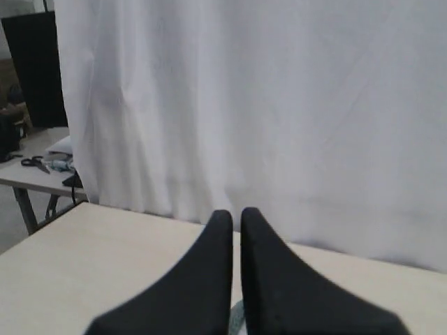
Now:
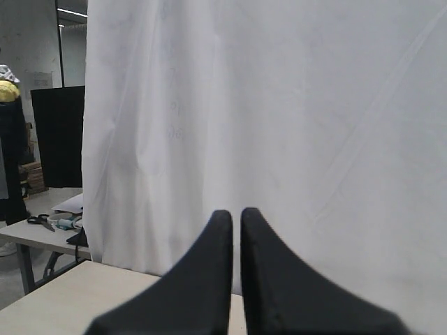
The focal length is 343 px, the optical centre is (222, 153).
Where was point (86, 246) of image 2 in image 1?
[81, 187]
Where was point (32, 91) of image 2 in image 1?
[3, 20]
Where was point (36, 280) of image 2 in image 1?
[39, 222]
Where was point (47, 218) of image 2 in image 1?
[41, 159]
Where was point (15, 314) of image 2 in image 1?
[11, 260]
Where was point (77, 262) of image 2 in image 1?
[75, 203]
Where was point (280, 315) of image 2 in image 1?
on the gripper
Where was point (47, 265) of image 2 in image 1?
[48, 207]
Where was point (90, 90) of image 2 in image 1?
[61, 15]
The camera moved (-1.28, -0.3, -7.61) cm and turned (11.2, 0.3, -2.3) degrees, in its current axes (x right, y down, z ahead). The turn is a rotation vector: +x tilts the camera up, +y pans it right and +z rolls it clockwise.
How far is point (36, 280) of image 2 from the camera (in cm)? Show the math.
In image 1: (39, 222)
Lens distortion: small
With the camera's turn undone = (39, 222) rotated by (-11.2, -0.3, 2.3) degrees = (22, 288)
Disparity in x = 22 - 36 = -14 px
Pixels from centre = 22 - 222 = -200 px
Depth = (focal length * move right - pixels from centre * move ahead) / disparity = (343 * (-1.28) - (-200) * (-7.61)) / (-14) = (-439.04 - 1522) / (-14) = -1961.04 / (-14) = 140.1 cm
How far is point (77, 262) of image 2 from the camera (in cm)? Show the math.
In image 1: (75, 203)
Lens distortion: small
With the camera's turn undone = (75, 203) rotated by (-11.2, -0.3, 2.3) degrees = (62, 268)
Disparity in x = 62 - 77 = -15 px
Pixels from centre = 62 - 222 = -160 px
Depth = (focal length * move right - pixels from centre * move ahead) / disparity = (343 * (-1.28) - (-160) * (-7.61)) / (-15) = (-439.04 - 1217.6) / (-15) = -1656.64 / (-15) = 110.4 cm
